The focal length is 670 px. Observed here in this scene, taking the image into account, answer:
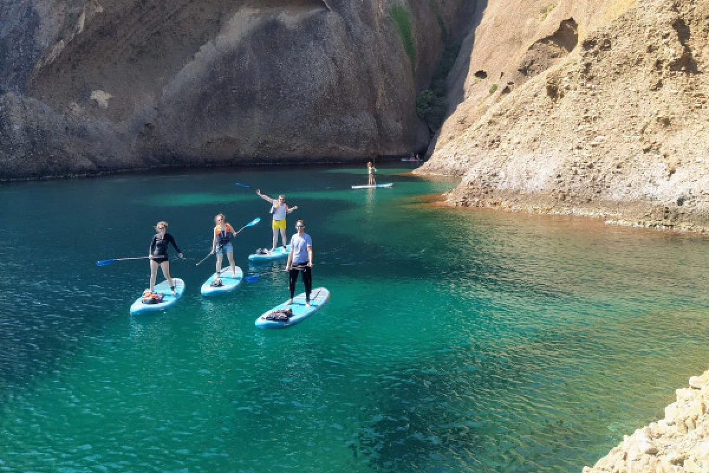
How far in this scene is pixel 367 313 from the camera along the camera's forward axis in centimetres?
2072

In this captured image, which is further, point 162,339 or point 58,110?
point 58,110

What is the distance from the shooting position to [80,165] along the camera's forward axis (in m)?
63.5

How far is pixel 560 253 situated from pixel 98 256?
64.1ft

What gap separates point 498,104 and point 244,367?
37.4 m

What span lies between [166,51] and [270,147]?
15.6 meters

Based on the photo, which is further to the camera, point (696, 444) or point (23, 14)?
point (23, 14)

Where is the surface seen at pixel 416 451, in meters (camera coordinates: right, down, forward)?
(1.14, 3.97, 12.34)

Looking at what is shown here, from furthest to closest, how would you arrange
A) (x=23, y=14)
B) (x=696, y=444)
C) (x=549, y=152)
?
(x=23, y=14)
(x=549, y=152)
(x=696, y=444)

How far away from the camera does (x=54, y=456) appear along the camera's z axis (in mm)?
12391

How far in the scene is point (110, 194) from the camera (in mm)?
49656

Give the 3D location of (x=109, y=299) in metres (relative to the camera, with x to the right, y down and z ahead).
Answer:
(-8.17, 2.09, 22.22)

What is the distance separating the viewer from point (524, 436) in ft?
42.0

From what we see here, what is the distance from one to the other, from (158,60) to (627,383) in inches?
2749

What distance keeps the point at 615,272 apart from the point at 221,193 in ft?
108

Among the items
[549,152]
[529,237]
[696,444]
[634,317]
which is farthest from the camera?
[549,152]

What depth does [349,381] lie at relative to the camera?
15617 mm

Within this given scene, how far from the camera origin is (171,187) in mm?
54938

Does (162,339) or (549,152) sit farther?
(549,152)

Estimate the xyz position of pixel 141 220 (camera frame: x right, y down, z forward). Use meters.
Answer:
(-11.92, -0.88, 37.38)

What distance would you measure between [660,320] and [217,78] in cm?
6423

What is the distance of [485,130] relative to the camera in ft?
167

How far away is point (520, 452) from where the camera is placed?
40.1 ft
